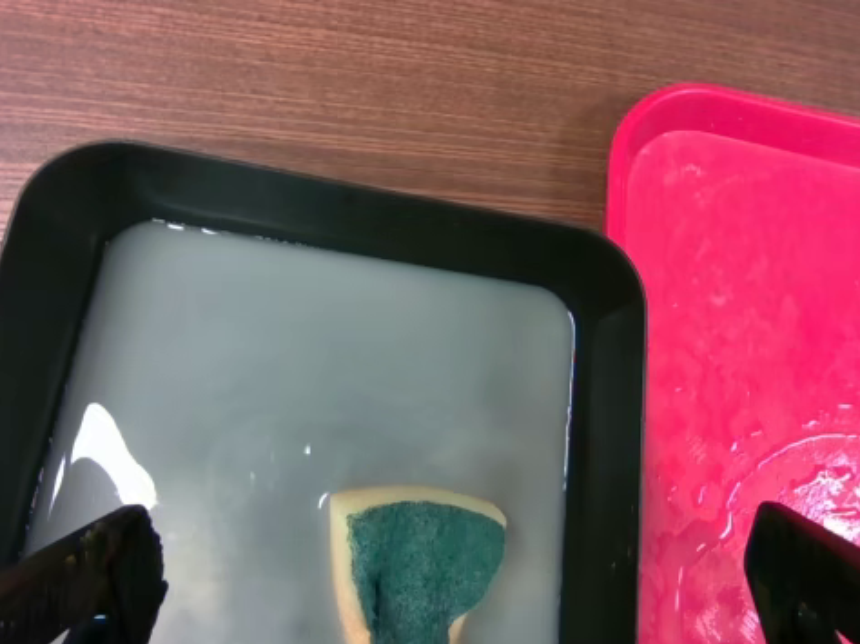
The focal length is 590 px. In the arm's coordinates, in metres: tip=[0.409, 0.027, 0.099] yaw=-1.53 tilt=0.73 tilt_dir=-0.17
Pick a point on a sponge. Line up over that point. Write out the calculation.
Sponge: at (454, 556)
Spot straight below the gripper: (402, 512)
Error right in the picture ~ 0.016 m
Error up in the picture ~ -0.012 m
Picture right, in the arm's axes = (cos(yaw), sin(yaw)) = (cos(-1.53), sin(-1.53)) = (0.041, -0.999)
Picture up, in the arm's axes = (-sin(yaw), cos(yaw)) = (0.999, 0.041)
Move = error right * picture right + error up * picture up = 0.016 * (0.041, -0.999) + (-0.012) * (0.999, 0.041) = (-0.011, -0.016) m
Goal = tip + move = (0.409, 0.027) + (-0.011, -0.016) = (0.398, 0.011) m
Distance to move = sqrt((-0.011)**2 + (-0.016)**2) = 0.019 m
Lined up before moving (within 0.02 m)? 0.019 < 0.02, so yes
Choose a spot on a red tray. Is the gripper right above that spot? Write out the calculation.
Red tray: at (833, 311)
Spot straight below the gripper: (402, 512)
Error right in the picture ~ 0.186 m
Error up in the picture ~ 0.081 m
Picture right, in the arm's axes = (cos(yaw), sin(yaw)) = (cos(-1.53), sin(-1.53)) = (0.041, -0.999)
Picture up, in the arm's axes = (-sin(yaw), cos(yaw)) = (0.999, 0.041)
Move = error right * picture right + error up * picture up = 0.186 * (0.041, -0.999) + 0.081 * (0.999, 0.041) = (0.089, -0.182) m
Goal = tip + move = (0.409, 0.027) + (0.089, -0.182) = (0.498, -0.155) m
Distance to move = sqrt(0.089**2 + (-0.182)**2) = 0.203 m
Lined up (within 0.02 m)? 0.203 >= 0.02, so no
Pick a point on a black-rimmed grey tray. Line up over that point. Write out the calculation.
Black-rimmed grey tray: at (610, 418)
Spot straight below the gripper: (402, 512)
Error right in the picture ~ 0.069 m
Error up in the picture ~ 0.030 m
Picture right, in the arm's axes = (cos(yaw), sin(yaw)) = (cos(-1.53), sin(-1.53)) = (0.041, -0.999)
Picture up, in the arm's axes = (-sin(yaw), cos(yaw)) = (0.999, 0.041)
Move = error right * picture right + error up * picture up = 0.069 * (0.041, -0.999) + 0.030 * (0.999, 0.041) = (0.033, -0.068) m
Goal = tip + move = (0.409, 0.027) + (0.033, -0.068) = (0.442, -0.041) m
Distance to move = sqrt(0.033**2 + (-0.068)**2) = 0.076 m
Lined up before moving (within 0.02 m)? 0.076 >= 0.02, so no
